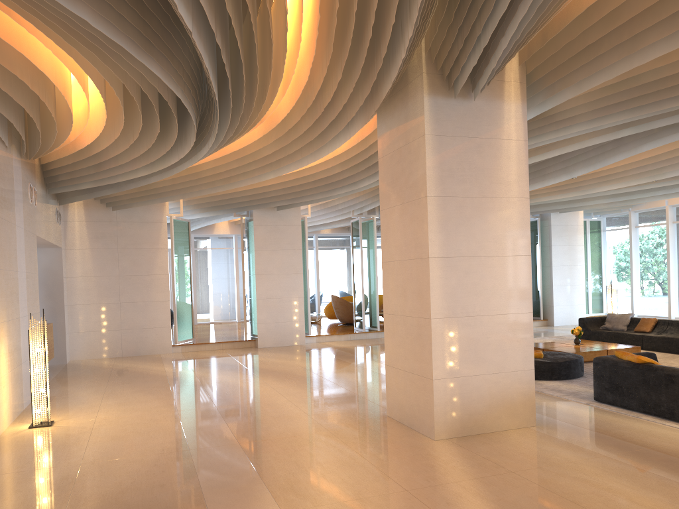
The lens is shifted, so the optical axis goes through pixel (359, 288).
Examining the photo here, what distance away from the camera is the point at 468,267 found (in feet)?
20.2

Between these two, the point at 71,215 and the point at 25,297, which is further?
the point at 71,215

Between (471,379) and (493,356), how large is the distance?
35 cm

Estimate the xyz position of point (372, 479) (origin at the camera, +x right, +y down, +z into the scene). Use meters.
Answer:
(0.11, 1.60, 4.93)

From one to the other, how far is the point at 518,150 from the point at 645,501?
12.2 ft

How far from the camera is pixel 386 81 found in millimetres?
5749

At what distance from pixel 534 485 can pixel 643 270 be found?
51.2 feet

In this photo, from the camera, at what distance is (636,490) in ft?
14.7

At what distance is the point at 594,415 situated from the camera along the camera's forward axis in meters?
6.83

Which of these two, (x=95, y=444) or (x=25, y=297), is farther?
(x=25, y=297)

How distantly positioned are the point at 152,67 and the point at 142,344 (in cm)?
1049

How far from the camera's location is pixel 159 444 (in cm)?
624

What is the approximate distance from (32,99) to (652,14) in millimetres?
6746

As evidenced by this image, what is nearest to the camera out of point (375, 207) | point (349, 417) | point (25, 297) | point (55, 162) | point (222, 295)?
point (349, 417)

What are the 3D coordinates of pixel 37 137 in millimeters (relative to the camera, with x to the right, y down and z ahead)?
(-4782, -2239, 8721)

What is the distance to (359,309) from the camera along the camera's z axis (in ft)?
55.0

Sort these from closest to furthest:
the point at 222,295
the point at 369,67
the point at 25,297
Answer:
the point at 369,67, the point at 25,297, the point at 222,295

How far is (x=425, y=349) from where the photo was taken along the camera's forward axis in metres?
6.14

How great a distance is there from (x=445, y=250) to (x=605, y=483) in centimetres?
261

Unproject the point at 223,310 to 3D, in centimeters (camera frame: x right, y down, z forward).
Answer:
(-517, 83, 2224)

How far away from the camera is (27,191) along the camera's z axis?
923cm

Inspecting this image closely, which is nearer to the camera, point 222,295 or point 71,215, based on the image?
point 71,215

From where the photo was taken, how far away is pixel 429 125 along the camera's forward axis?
5.98m
